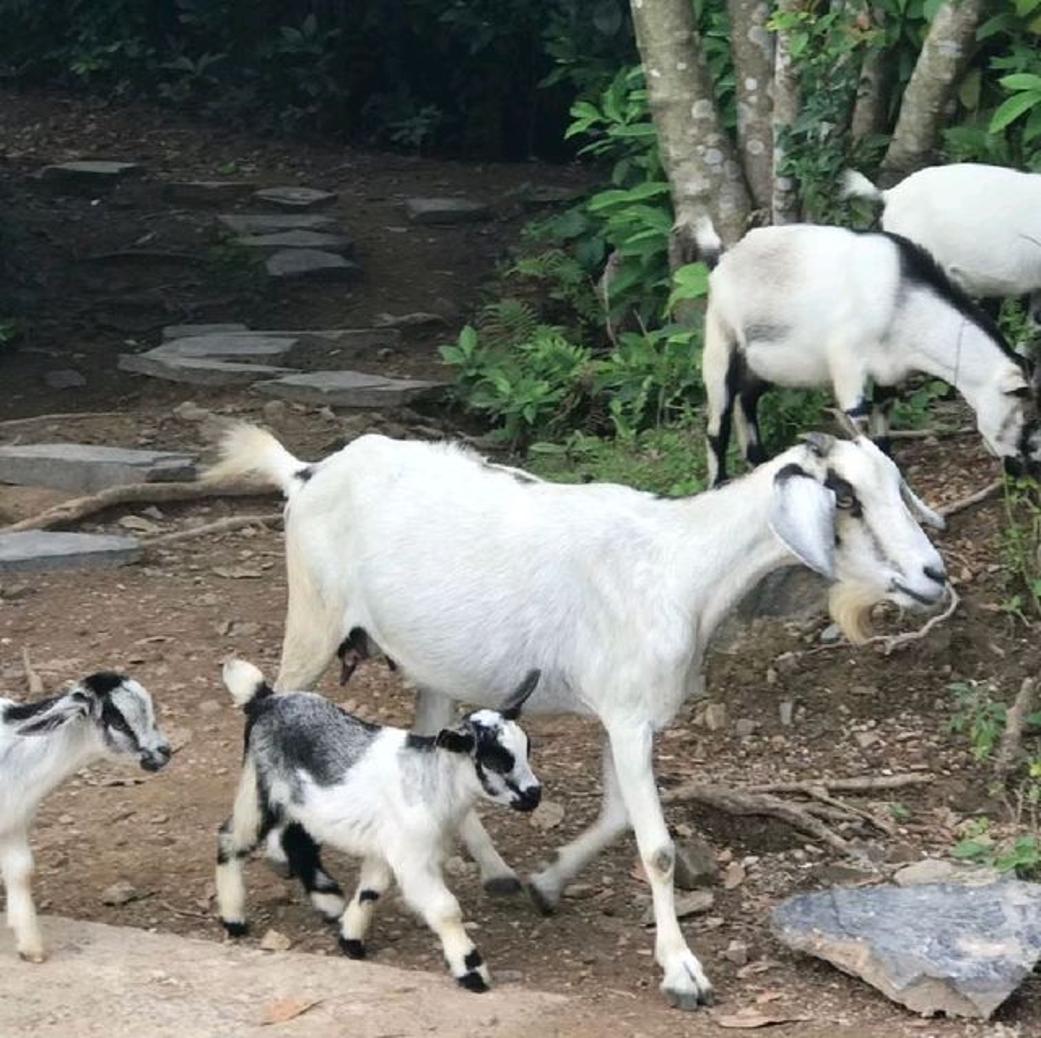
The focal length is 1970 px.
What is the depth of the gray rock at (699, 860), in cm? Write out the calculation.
Edge pixels: (694, 836), (694, 889)
Actual size: about 14.3 cm
Size in the image = 889 - 836 = 53 px
Depth = focal length * actual size / size in the image = 1970 * 14.3 / 53 = 531.5 cm
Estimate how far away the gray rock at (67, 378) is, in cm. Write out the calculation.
Edge pixels: (45, 382), (85, 378)
Actual size: about 21.4 cm
Size in the image = sqrt((85 - 45)^2 + (382 - 378)^2) = 40 px
Depth = focal length * actual size / size in the image = 1970 * 21.4 / 40 = 1054.0 cm
